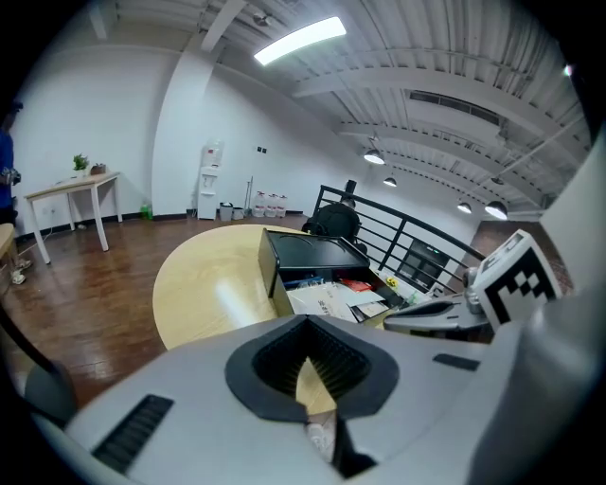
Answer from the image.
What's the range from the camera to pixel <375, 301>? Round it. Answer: about 27cm
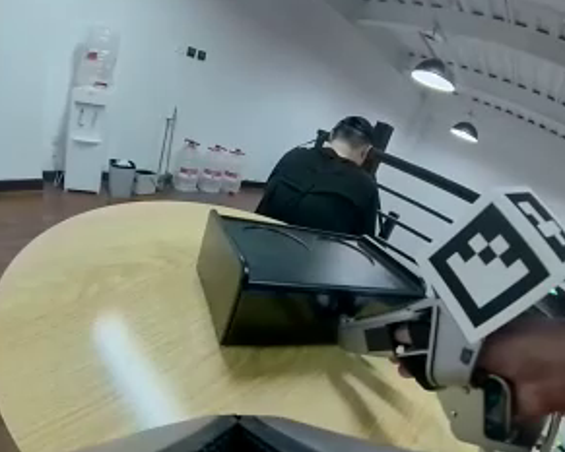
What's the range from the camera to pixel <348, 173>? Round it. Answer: about 127cm
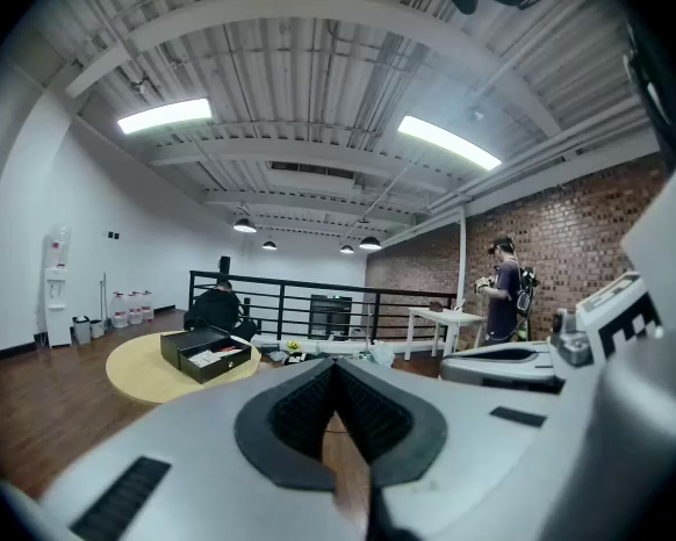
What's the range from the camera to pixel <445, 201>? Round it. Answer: about 283cm
